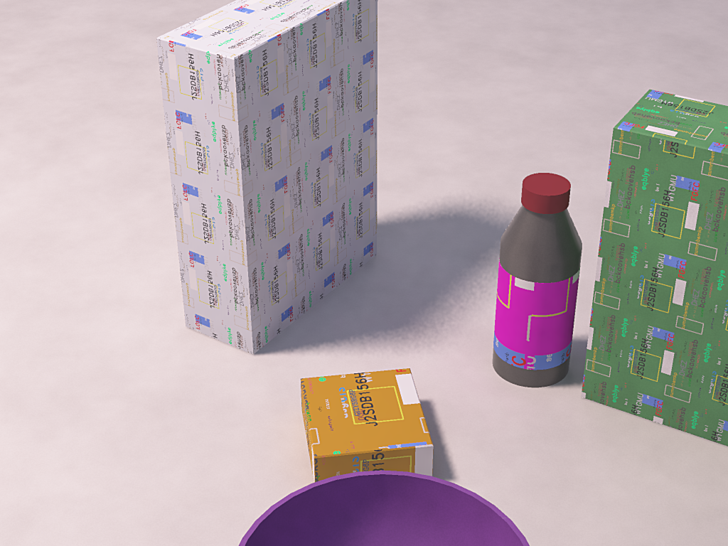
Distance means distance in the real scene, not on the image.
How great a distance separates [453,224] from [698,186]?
32.8 centimetres

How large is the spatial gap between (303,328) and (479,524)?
27.3 centimetres

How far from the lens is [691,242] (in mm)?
701

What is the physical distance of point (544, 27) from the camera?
1.351 meters

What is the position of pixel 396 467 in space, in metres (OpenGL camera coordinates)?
(0.019, -0.116, -0.723)

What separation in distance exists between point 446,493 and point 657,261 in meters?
0.197

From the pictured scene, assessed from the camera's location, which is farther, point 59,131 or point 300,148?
point 59,131

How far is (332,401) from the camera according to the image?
2.471 feet

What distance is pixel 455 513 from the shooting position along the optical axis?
0.639 m

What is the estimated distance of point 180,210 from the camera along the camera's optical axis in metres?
0.811

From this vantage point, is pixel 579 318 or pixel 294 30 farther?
pixel 579 318

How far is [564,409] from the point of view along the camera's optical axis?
789 millimetres

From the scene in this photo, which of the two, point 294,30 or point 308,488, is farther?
point 294,30

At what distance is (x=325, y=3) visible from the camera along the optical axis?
796mm

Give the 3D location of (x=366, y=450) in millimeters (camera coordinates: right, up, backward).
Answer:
(1, -105, -714)

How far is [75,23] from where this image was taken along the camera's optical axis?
1.366 metres

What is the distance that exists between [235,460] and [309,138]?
0.727 feet

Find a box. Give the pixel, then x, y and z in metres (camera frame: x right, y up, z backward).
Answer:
[270,158], at (-0.061, 0.074, -0.784)
